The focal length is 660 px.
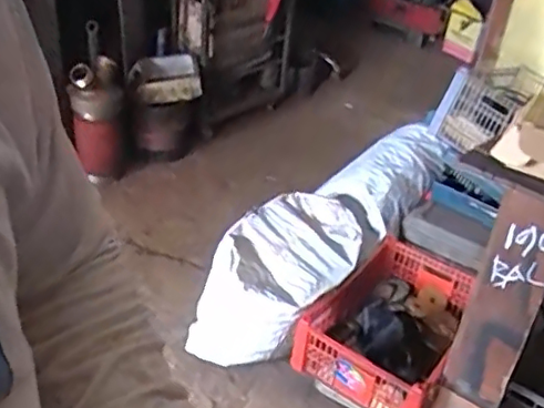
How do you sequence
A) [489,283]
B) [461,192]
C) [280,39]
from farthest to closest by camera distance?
1. [280,39]
2. [461,192]
3. [489,283]

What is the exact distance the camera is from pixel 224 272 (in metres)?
1.519

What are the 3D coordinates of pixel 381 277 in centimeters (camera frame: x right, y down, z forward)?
(29.5, 19.8, 176.0)

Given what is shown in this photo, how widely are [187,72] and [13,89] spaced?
85.84 inches

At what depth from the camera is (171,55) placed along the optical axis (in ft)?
7.765

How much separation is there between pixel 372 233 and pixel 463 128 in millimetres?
356

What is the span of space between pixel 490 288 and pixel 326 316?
443 millimetres

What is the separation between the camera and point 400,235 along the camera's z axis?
1749 mm

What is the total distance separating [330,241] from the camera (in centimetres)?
163.2

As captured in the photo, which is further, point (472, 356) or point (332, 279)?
point (332, 279)

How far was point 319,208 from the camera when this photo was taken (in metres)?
1.688

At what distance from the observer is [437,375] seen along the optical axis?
136.3 centimetres

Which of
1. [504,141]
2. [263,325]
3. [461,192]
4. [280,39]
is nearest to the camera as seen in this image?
[504,141]

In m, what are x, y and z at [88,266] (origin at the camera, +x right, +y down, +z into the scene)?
(-0.109, 0.037, 0.387)

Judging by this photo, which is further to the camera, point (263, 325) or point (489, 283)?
point (263, 325)

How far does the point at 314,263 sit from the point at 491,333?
18.22 inches

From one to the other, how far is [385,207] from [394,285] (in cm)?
21.1

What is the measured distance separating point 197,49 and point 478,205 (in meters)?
1.203

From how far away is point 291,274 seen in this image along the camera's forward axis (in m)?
1.552

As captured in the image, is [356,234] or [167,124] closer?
[356,234]

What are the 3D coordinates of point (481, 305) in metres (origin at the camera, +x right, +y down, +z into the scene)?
(0.400, 0.194, 1.254)

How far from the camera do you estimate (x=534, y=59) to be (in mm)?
1919

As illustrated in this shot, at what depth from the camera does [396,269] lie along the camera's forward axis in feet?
5.689
